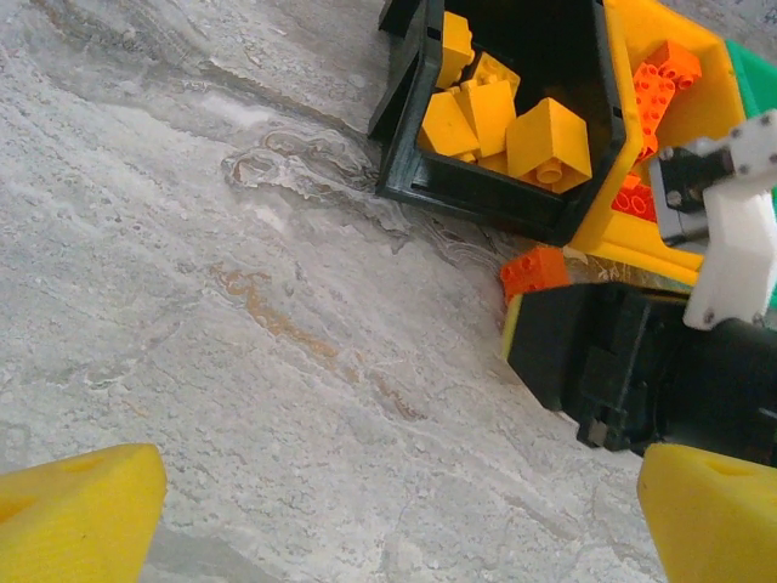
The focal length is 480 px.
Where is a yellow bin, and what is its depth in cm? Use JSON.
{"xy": [705, 109], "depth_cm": 33.6}
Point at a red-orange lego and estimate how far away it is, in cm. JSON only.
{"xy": [538, 270], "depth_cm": 26.7}
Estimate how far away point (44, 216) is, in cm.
19.9
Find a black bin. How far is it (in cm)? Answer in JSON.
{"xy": [551, 41], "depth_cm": 31.8}
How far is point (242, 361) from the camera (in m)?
0.212
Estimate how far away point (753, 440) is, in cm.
15.1
